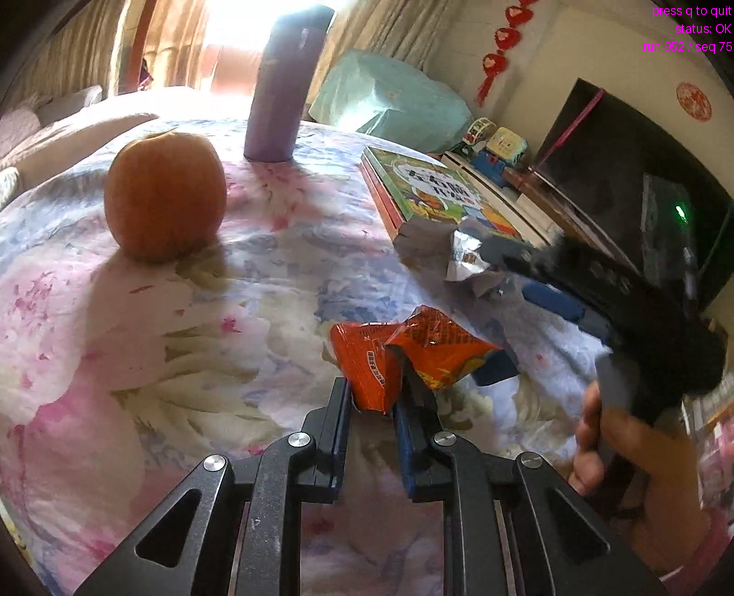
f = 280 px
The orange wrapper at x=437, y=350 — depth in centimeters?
roughly 10 centimetres

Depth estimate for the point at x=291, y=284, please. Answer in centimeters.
roughly 17 centimetres

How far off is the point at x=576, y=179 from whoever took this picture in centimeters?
roughly 106 centimetres

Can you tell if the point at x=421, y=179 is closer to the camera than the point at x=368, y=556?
nope

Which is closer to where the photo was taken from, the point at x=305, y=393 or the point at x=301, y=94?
the point at x=305, y=393

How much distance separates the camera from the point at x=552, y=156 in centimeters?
roughly 113 centimetres

